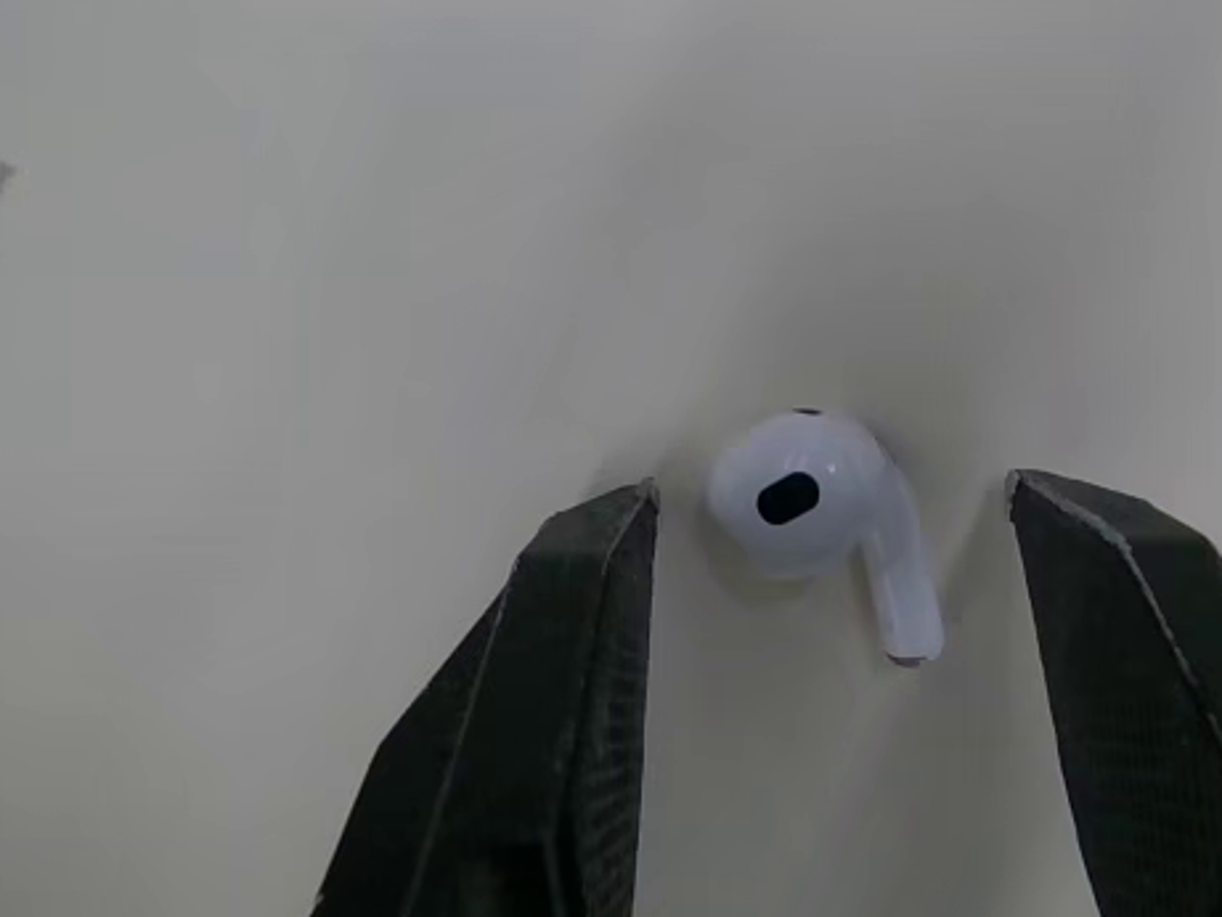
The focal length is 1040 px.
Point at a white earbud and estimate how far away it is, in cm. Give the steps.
Pixel: (807, 491)
Edge pixels: (754, 430), (939, 648)
Size in the image = √((939 − 754)² + (648 − 430)²) = 286 px
Physical size ≈ 3.0 cm
Depth = focal length × physical size ÷ size in the image = 1040 × 3.0 ÷ 286 = 10.9 cm
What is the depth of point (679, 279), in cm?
9.8
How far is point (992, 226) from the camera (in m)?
0.098
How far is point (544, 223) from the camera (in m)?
0.097
